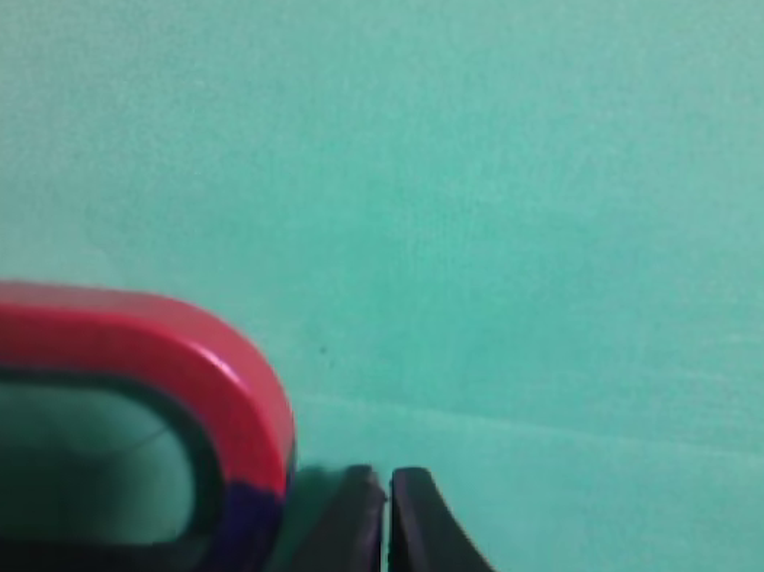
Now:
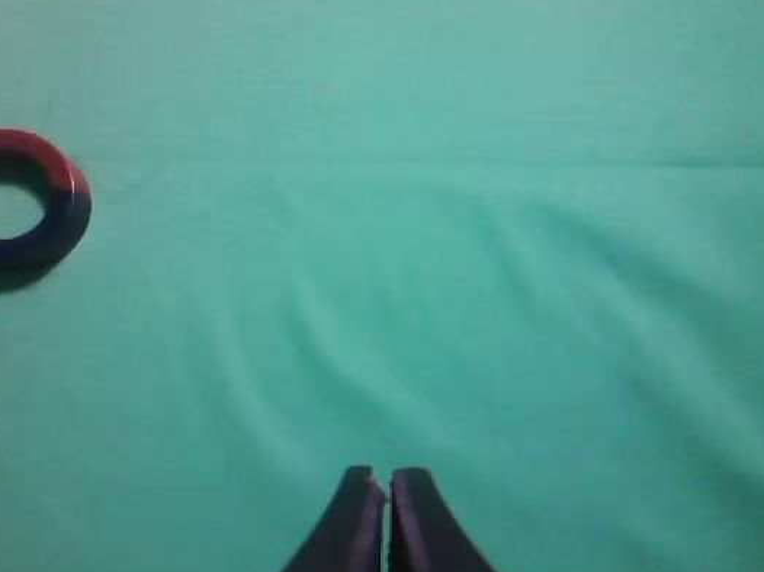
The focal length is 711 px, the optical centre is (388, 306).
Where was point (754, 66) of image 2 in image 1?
out of view
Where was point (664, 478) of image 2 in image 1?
out of view
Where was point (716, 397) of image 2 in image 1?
out of view
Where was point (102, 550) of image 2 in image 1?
out of view
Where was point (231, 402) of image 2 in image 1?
out of view
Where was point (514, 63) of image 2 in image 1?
out of view
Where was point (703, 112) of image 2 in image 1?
out of view
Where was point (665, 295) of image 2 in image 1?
out of view
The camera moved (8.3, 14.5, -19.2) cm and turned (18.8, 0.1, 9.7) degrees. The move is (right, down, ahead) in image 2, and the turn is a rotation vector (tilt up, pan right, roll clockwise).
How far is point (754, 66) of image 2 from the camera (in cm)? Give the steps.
In image 1: out of view, so can't triangulate
Depth by eye ≈ 39.8 cm
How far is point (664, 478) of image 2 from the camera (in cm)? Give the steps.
In image 1: out of view, so can't triangulate
Depth by eye ≈ 36.4 cm
